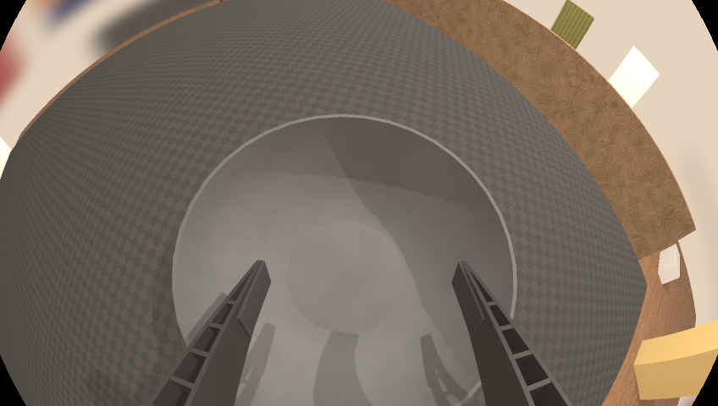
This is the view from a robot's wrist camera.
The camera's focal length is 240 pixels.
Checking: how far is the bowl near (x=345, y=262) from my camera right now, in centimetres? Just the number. 16.5
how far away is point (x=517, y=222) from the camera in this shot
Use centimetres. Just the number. 20.0
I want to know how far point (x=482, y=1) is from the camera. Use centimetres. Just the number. 35.7
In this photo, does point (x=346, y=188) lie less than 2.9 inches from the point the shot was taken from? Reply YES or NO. NO.
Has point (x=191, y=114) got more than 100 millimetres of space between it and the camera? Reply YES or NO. YES.
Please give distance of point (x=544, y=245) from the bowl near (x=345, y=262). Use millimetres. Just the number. 196
